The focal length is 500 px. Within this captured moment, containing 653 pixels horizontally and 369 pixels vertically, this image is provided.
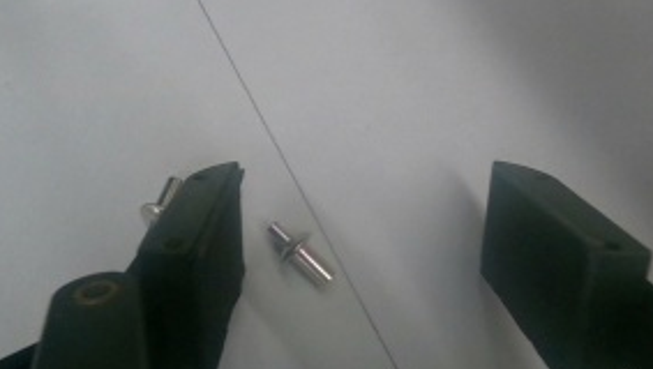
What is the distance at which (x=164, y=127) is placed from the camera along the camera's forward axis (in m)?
0.124

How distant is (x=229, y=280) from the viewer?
0.277 ft

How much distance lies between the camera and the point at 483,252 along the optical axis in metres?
0.109

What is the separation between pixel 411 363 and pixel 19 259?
3.59 inches

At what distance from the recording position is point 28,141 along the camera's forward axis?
4.88 inches

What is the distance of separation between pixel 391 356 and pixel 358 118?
56 mm

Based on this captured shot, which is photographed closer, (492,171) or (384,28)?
(492,171)

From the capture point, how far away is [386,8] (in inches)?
5.27

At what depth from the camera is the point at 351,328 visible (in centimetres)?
10.8

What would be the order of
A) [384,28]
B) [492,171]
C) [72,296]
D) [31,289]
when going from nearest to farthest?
[72,296] < [492,171] < [31,289] < [384,28]

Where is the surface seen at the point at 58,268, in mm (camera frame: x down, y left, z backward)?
(19, 61, -113)

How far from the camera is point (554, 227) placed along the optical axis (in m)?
0.073

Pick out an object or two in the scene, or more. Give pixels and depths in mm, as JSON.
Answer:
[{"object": "silver pin", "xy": [298, 250], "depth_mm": 113}]

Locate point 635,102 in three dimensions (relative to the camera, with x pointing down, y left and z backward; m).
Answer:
(-0.020, -0.075, -0.123)

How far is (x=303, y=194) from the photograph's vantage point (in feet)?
0.387

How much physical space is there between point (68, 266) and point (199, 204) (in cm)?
5.5

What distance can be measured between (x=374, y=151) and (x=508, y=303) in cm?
4.9

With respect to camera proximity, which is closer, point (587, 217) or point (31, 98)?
point (587, 217)
